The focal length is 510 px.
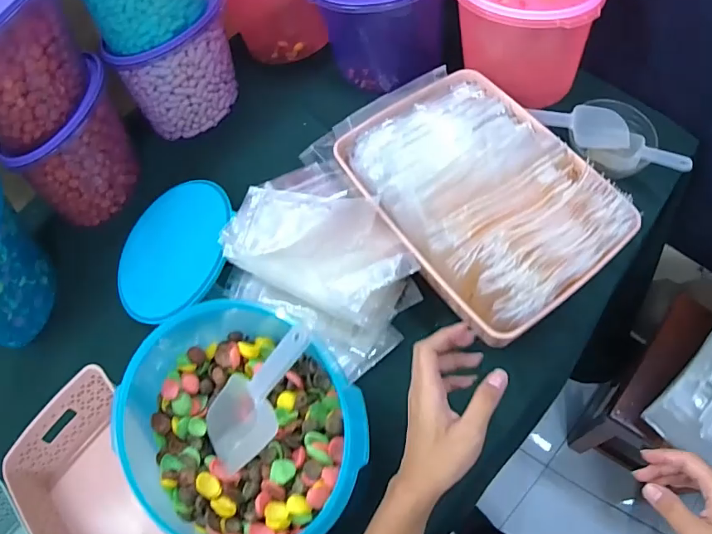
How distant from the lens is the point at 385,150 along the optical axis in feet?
1.964

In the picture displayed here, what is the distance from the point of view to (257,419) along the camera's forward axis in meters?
0.402

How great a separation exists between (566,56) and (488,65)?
0.115m

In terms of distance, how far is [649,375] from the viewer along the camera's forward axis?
2.605 feet

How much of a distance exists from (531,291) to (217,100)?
553 millimetres

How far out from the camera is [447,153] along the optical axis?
0.581 m

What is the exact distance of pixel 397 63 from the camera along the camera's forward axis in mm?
722

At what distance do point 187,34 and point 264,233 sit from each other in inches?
12.23

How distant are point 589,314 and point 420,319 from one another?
192 mm

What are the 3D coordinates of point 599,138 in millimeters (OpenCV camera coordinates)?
(308, -163, 583)

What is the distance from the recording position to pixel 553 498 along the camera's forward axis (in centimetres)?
106.5

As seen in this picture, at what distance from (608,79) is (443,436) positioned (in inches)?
25.41

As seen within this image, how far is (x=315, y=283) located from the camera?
21.04 inches

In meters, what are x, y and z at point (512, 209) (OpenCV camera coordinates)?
(0.161, -0.059, 0.505)

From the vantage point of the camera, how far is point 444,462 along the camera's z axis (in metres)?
0.326

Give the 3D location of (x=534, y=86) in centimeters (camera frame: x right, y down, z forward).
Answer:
(25.4, -26.3, 67.4)

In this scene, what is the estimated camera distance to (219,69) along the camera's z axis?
0.721m
